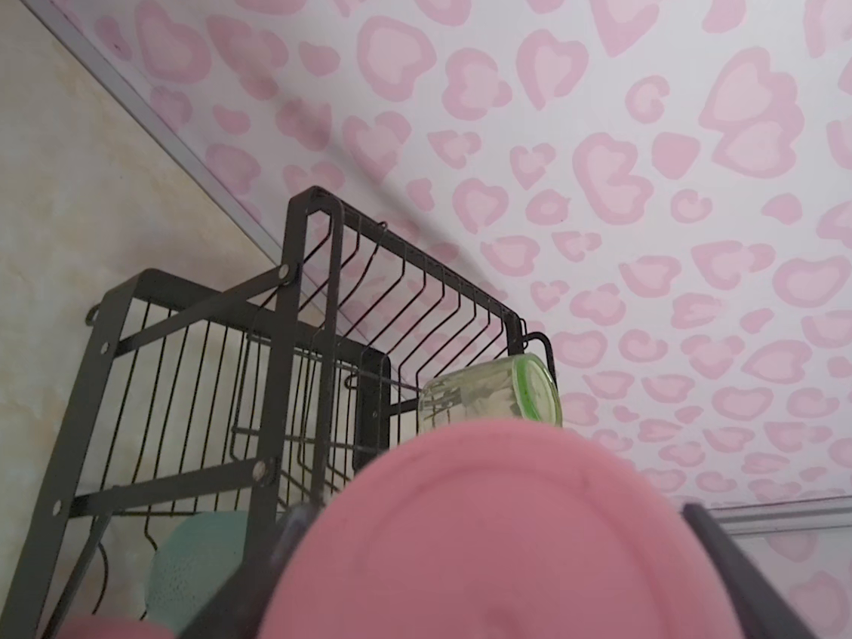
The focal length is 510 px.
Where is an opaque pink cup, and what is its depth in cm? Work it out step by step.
Location: (499, 568)
Endpoints: (291, 559), (707, 559)
Apparent size = 707 - 291 = 416 px
Real size ≈ 5.7 cm
Distance from the camera = focal length × real size / apparent size = 510 × 5.7 / 416 = 7.0 cm
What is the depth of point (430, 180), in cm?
52.7
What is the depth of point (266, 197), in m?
0.568
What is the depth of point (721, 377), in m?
0.636
